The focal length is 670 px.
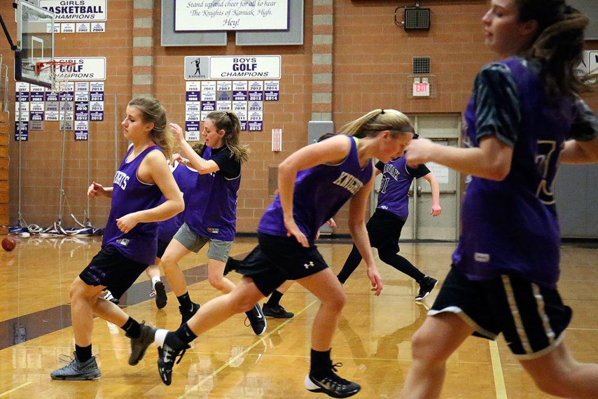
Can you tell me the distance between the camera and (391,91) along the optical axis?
527 inches

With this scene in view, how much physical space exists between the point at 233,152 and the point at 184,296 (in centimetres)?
119

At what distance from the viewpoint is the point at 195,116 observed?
13883mm

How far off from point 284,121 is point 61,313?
8.71m

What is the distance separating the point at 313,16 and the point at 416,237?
487 centimetres

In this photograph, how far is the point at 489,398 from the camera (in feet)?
11.1

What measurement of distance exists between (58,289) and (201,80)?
7.83 meters

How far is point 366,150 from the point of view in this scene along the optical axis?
10.4 ft

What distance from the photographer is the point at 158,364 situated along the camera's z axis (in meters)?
3.28

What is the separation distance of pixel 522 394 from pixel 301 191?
5.15 feet

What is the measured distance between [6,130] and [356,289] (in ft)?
30.8

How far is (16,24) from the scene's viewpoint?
47.0ft

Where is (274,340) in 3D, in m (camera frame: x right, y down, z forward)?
(-0.17, 0.99, 4.71)

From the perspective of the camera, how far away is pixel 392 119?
3.17 metres

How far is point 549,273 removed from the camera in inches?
77.4

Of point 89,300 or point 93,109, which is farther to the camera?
point 93,109

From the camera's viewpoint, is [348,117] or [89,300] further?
[348,117]

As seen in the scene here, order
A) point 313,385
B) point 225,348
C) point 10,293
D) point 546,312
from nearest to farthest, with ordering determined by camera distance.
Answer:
point 546,312 < point 313,385 < point 225,348 < point 10,293

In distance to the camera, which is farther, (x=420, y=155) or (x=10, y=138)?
(x=10, y=138)

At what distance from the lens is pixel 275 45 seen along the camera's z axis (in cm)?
1363

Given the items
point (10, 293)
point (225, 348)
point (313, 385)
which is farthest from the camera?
point (10, 293)

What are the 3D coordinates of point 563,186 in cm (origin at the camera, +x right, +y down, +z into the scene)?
(510, -24, 1296)

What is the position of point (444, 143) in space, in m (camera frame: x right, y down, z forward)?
(2.90, -1.12, 13.35)
